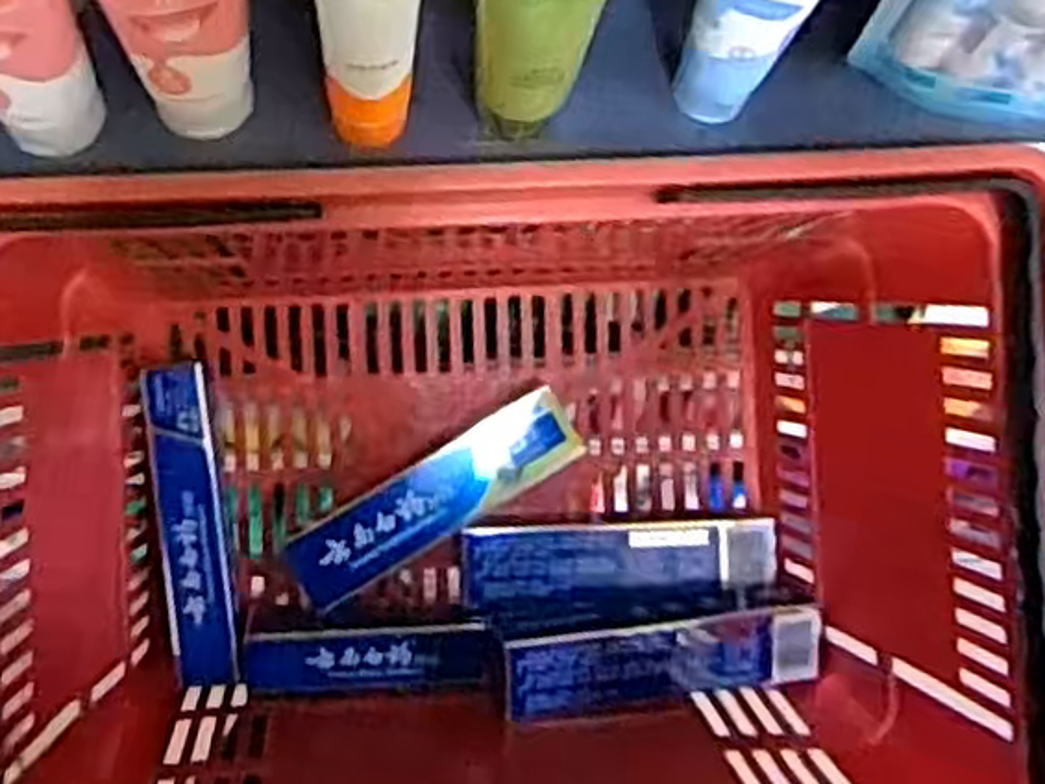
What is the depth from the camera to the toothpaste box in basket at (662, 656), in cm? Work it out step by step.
Edges: (502, 684), (821, 642)
Actual size across the line of sight ~ 17.6 cm
Size in pixels = sqrt((821 - 502)**2 + (684 - 642)**2) = 322 px
Focal length ~ 1190 px
Distance from the camera = focal length * actual size / size in pixels = 1190 * 17.6 / 322 = 65.0 cm
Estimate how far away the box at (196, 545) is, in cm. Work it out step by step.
Edges: (171, 365), (212, 689)
Actual size across the line of sight ~ 18.9 cm
Size in pixels = sqrt((212 - 171)**2 + (689 - 365)**2) = 327 px
Distance from the camera = focal length * actual size / size in pixels = 1190 * 18.9 / 327 = 68.8 cm
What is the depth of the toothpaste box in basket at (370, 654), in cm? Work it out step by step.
Edges: (240, 667), (498, 655)
Actual size across the line of sight ~ 14.5 cm
Size in pixels = sqrt((498 - 240)**2 + (667 - 655)**2) = 258 px
Distance from the camera = focal length * actual size / size in pixels = 1190 * 14.5 / 258 = 66.9 cm
